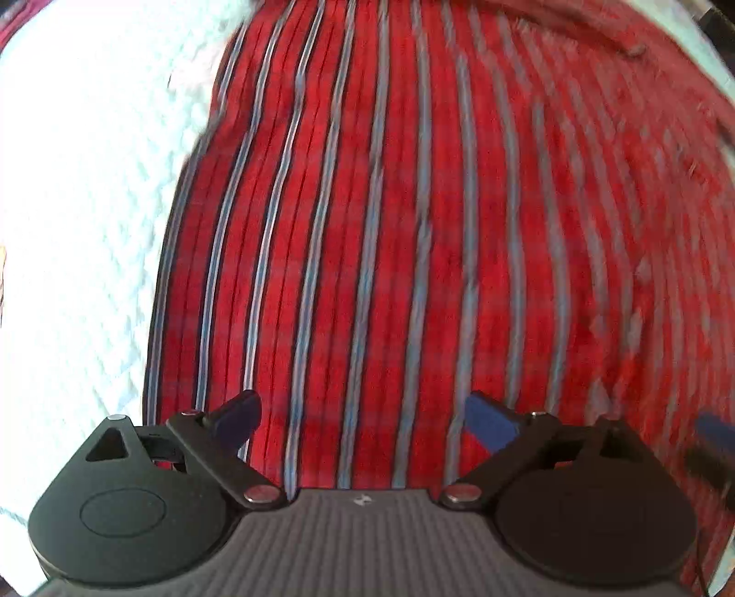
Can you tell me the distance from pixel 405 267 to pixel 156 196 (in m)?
0.164

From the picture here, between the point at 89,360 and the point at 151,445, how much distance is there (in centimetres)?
15.2

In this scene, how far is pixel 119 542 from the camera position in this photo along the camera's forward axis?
3.8 cm

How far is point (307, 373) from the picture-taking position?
6.80 inches

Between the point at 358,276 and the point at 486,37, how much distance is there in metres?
0.225

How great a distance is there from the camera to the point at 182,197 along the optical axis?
181mm

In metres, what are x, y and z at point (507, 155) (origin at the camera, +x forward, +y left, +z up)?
(0.185, -0.091, 0.097)

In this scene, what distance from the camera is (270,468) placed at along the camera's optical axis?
0.554 feet

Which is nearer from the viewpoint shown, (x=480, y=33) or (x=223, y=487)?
(x=223, y=487)

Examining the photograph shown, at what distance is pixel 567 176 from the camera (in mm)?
183

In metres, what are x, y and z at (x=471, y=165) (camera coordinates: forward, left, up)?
(0.185, -0.065, 0.087)

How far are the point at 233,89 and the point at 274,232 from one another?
11.6 cm

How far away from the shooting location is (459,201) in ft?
0.598

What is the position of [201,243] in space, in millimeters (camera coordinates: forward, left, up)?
(178, 93, 39)

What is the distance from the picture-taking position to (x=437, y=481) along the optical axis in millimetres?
169

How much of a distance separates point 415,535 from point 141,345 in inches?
7.42

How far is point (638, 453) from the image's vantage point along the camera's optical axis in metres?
0.063

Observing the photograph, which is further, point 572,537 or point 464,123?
point 464,123

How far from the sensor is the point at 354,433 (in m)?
0.172

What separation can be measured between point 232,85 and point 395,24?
132 millimetres

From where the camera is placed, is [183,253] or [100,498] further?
[183,253]
